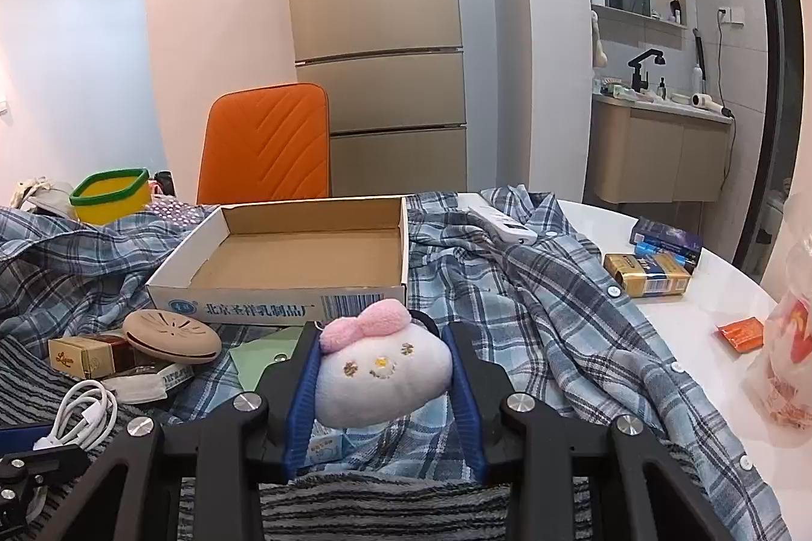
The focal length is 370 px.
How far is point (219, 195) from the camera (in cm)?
81.5
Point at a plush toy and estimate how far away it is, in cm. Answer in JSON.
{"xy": [383, 366], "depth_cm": 9.6}
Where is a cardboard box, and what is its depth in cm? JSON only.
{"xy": [310, 260], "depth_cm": 40.1}
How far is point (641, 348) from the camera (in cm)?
20.7
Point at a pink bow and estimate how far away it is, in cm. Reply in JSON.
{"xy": [383, 317], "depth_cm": 10.7}
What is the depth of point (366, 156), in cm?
117.9
